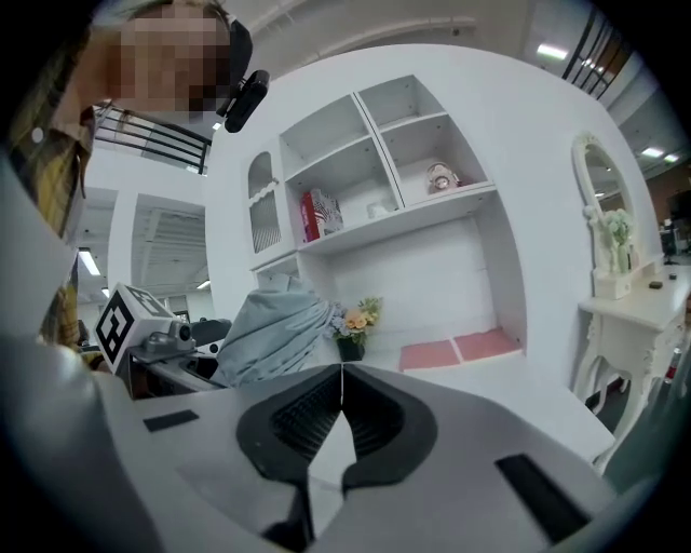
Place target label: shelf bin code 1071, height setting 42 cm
Let me know whether the surface at x=292, y=247 is farther from the camera than 40cm. Yes or no?
Yes

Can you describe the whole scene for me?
A gripper's view shows a white desk with a shelving unit above it, holding a few items such as red and white books. On the desk are a bunch of flowers in a dark pot, a crumpled light blue-grey cloth and two pink rectangles. A person in a plaid shirt stands at the left, and a white vanity table with an oval mirror is at the right.

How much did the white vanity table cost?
Can't tell from the photo.

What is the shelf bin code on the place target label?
1071

Is it the case that the surface at x=234, y=206 lies farther from the camera than the surface at x=324, y=309? Yes or no?
Yes

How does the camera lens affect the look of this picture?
It is a wide fisheye view, with curved lines and dark corners.

Where along the depth axis is the surface at x=469, y=349, counting from the camera? Answer in a sentence.
Its depth is about 46.2cm.

Of the surface at x=449, y=144 and the point located at x=275, y=333, which has the smaller depth? Tell me briefly.
The point located at x=275, y=333.

